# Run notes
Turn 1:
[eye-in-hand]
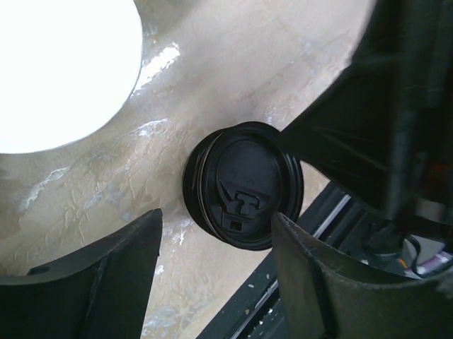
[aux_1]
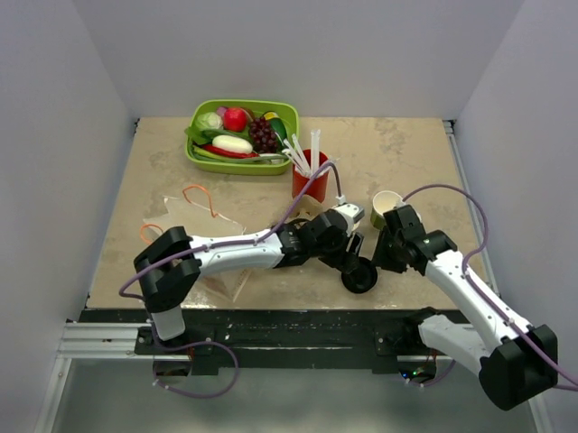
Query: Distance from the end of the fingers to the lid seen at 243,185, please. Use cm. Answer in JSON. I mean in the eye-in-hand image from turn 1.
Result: {"estimate_cm": 6.6}
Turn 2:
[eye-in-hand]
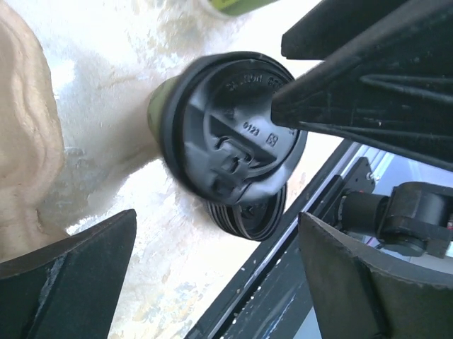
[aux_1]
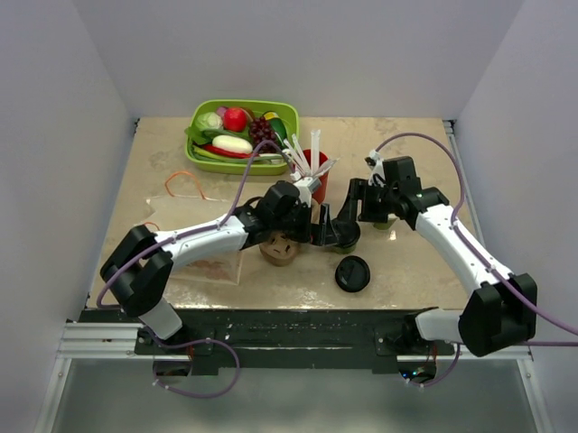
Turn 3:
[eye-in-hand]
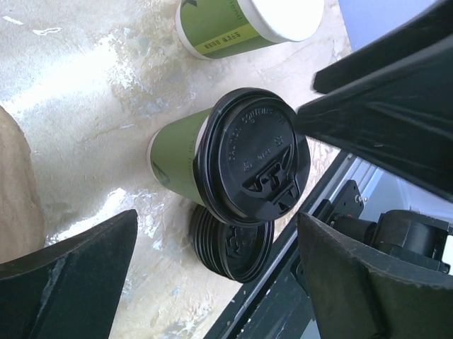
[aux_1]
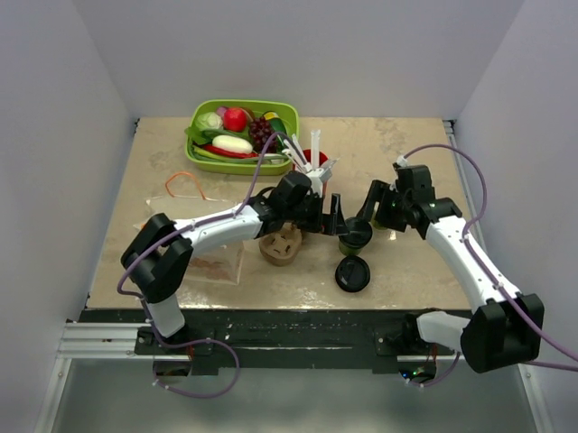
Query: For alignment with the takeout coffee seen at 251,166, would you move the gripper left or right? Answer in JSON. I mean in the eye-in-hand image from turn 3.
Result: {"estimate": "right"}
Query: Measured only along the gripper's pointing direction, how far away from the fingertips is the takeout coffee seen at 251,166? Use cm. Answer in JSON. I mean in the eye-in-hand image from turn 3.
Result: {"estimate_cm": 3.4}
